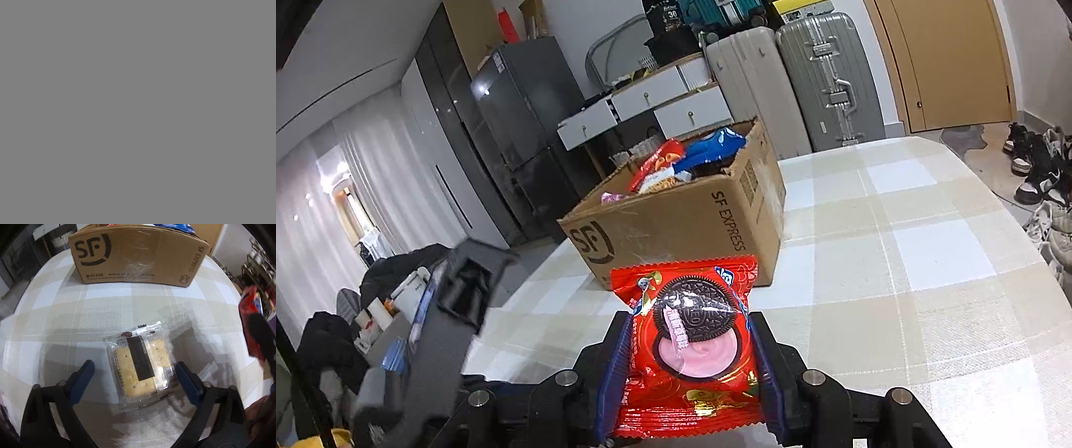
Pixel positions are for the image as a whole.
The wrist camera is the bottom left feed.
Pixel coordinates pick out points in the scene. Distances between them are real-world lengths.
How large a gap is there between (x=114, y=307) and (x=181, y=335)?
0.357ft

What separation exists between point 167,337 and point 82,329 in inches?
4.84

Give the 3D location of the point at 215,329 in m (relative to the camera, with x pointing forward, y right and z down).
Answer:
(0.148, 0.142, -0.006)

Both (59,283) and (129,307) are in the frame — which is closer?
(129,307)

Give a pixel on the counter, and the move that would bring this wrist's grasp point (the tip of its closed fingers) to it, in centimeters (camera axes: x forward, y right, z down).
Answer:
[52,320], offset (1.8, -15.1, -5.7)

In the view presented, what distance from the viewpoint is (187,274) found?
0.154 m

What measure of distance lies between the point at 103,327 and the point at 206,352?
15.8cm

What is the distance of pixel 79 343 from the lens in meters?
0.137

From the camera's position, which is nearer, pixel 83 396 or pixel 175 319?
pixel 83 396

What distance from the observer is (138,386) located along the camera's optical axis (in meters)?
0.104

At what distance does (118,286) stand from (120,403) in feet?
0.597

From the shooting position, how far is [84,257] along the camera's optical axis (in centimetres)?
12.1

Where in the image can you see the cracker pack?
(138, 367)

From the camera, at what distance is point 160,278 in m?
0.169

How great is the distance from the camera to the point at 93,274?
16.0 cm

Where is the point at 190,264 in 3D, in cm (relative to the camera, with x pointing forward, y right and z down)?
(13.0, 9.2, -11.3)

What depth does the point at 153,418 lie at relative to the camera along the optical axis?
9.9 cm

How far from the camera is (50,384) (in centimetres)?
10.9

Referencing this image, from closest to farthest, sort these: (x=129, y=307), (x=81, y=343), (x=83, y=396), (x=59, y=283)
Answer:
1. (x=83, y=396)
2. (x=81, y=343)
3. (x=129, y=307)
4. (x=59, y=283)
